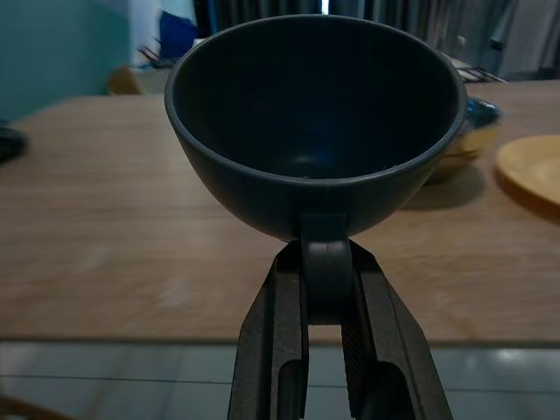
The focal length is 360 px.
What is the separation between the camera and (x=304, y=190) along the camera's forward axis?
8.6 cm

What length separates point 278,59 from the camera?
0.503 ft

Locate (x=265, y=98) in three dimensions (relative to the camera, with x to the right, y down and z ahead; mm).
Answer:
(-6, -49, 161)

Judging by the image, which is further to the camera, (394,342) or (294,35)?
(294,35)

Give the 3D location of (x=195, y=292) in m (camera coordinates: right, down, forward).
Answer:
(-0.052, 0.054, 0.223)

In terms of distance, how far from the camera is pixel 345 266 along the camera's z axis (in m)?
0.083

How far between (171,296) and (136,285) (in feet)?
0.094

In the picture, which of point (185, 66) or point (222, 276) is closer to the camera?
point (185, 66)

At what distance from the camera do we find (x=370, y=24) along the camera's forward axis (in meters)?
0.142

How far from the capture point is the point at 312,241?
8.7cm

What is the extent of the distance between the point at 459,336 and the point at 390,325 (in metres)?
0.136

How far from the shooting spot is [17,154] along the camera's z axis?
45.9cm

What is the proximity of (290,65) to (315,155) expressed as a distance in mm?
43

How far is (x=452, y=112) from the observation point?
0.105 meters

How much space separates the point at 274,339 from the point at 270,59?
122 millimetres

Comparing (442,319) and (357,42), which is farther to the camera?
(442,319)

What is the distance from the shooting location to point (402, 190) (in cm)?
9.5

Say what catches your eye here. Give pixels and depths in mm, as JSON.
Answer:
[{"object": "bowl", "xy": [317, 113], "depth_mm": 167}]
